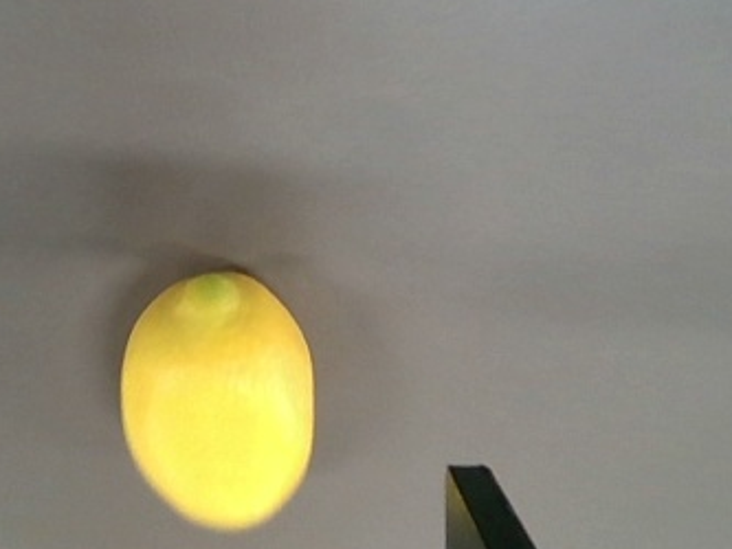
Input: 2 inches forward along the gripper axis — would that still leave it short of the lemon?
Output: Yep
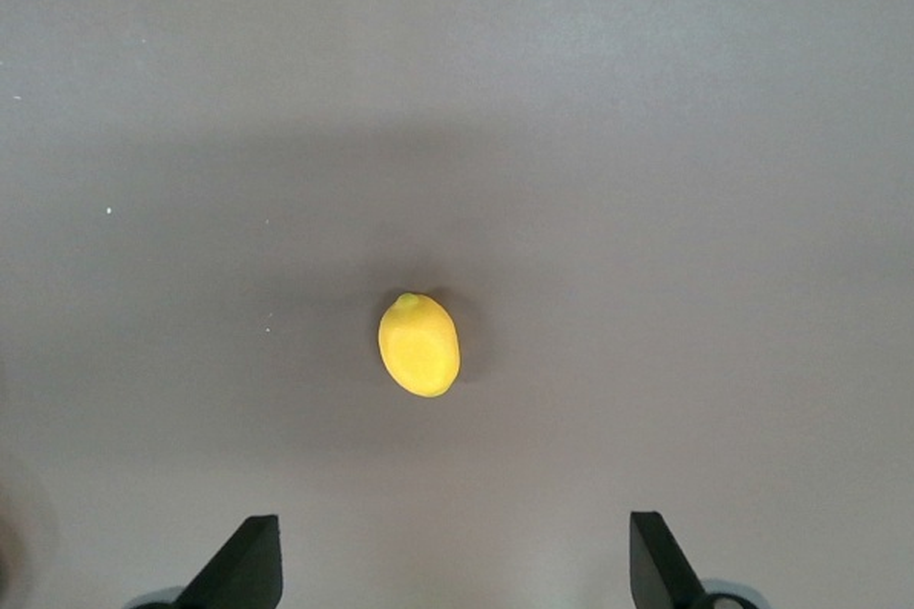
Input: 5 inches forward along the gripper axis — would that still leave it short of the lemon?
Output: Yep
